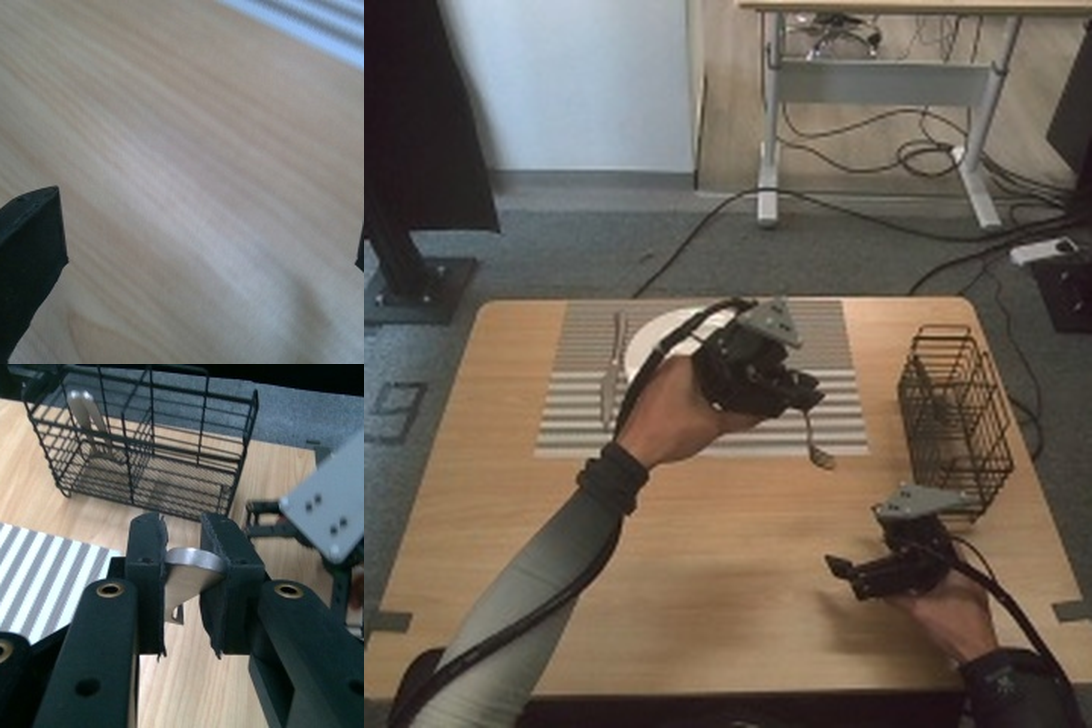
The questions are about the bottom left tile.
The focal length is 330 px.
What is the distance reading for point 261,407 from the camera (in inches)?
57.24

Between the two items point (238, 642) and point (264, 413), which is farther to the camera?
point (264, 413)

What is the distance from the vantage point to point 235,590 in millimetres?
85

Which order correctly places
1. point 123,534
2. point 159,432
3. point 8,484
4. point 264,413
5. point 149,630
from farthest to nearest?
point 264,413
point 159,432
point 8,484
point 123,534
point 149,630

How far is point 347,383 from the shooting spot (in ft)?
3.865

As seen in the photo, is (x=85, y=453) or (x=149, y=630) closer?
(x=149, y=630)

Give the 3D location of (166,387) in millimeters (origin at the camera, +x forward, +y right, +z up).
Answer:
(319, -16, 154)

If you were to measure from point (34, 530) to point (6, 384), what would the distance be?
1.419m

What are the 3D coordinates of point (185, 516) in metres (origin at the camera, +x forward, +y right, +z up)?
(0.391, 0.004, 0.035)

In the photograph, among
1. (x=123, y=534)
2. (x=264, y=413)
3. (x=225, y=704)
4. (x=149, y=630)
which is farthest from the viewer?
(x=264, y=413)

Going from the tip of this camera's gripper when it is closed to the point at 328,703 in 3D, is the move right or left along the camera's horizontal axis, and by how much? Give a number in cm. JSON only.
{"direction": "right", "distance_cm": 1.9}

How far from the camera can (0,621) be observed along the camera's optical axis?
326 mm

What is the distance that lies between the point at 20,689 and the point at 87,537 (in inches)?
13.25

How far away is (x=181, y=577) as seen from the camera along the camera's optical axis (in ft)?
0.304

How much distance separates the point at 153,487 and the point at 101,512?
7.3cm

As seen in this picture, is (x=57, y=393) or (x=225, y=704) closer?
(x=225, y=704)

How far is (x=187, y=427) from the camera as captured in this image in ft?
4.610

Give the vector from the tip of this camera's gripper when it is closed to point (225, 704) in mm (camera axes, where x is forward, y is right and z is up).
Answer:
(187, 36, -141)

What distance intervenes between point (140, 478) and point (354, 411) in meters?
1.386

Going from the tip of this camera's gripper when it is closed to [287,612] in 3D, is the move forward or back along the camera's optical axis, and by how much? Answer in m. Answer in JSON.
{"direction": "back", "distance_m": 0.041}

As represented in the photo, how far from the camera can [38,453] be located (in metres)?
0.443

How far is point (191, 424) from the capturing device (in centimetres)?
141.6

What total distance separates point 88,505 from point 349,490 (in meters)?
0.295

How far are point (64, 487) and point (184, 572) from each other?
0.343 meters

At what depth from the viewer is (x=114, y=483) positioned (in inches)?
16.34

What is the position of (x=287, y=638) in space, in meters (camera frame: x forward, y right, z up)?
(0.065, 0.020, -0.018)

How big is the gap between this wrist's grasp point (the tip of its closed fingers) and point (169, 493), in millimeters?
305
